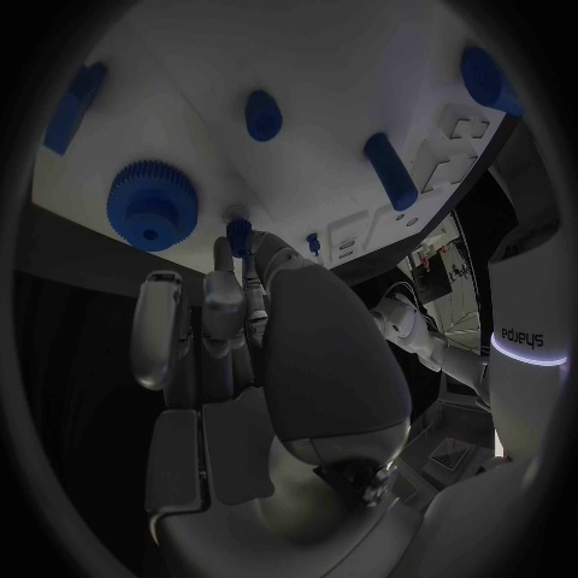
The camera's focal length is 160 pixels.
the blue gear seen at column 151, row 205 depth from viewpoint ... 7 cm.
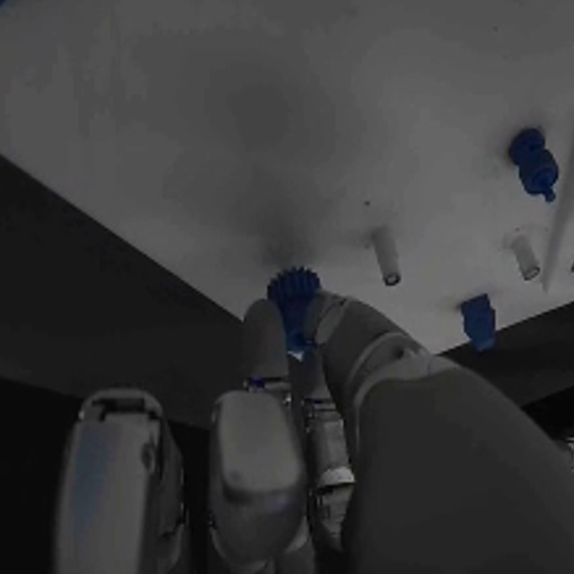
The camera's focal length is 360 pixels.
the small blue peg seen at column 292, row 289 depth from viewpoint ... 15 cm.
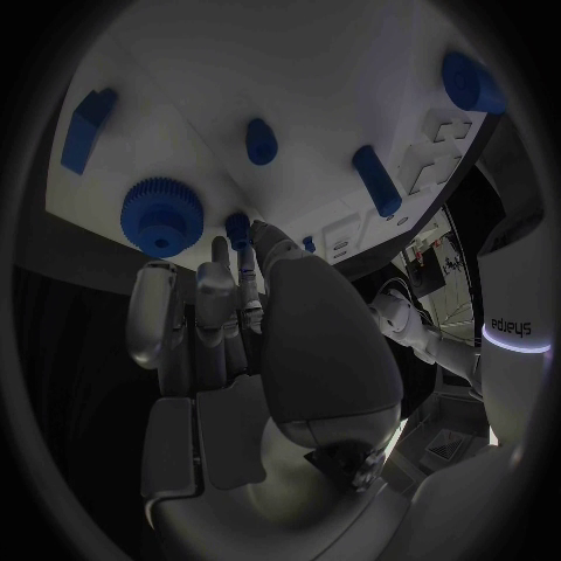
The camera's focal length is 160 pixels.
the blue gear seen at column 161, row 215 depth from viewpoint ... 8 cm.
